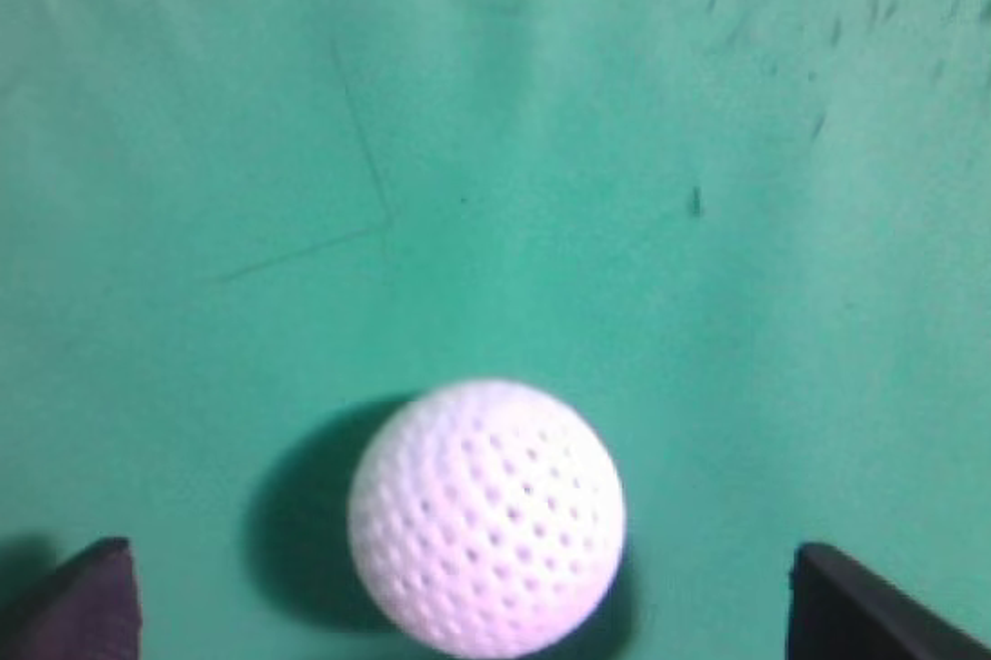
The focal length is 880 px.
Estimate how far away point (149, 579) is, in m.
0.156
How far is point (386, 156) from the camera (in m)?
0.141
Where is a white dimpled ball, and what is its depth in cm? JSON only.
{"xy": [489, 518], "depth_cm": 12.1}
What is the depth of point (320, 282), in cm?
14.5
